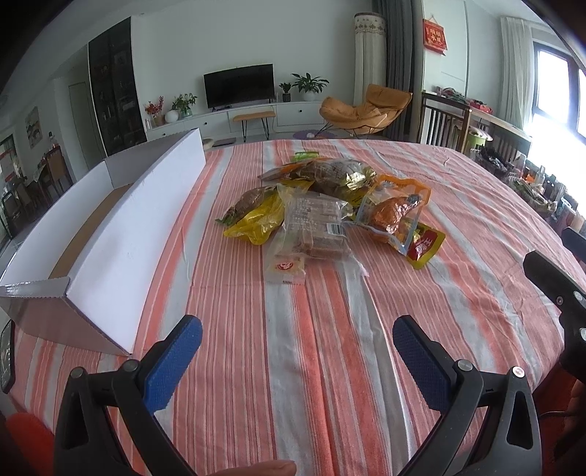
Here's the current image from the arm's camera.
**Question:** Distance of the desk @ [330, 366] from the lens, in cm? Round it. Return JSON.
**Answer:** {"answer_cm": 16}

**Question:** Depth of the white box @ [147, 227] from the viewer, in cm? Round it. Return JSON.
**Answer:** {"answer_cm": 23}

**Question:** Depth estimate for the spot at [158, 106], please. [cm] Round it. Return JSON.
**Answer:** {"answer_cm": 203}

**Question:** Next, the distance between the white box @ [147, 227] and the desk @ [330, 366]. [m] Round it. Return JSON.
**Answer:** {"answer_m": 0.25}

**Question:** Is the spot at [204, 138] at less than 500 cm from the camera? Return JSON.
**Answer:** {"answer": true}

